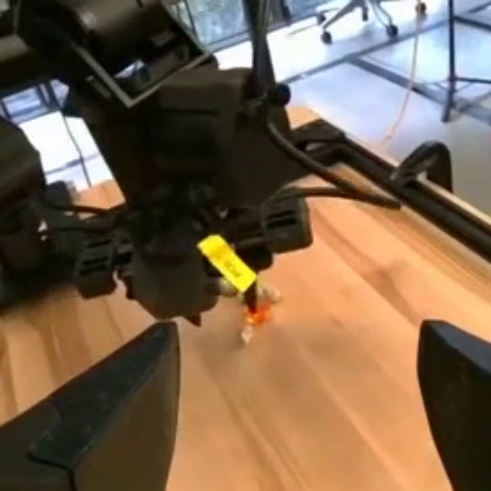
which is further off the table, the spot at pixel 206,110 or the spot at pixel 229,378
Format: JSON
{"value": "spot at pixel 206,110"}

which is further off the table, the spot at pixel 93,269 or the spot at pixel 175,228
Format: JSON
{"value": "spot at pixel 175,228"}

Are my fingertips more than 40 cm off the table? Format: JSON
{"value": false}

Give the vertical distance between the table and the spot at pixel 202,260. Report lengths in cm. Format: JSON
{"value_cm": 12.6}

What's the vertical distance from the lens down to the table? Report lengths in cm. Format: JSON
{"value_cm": 34.6}

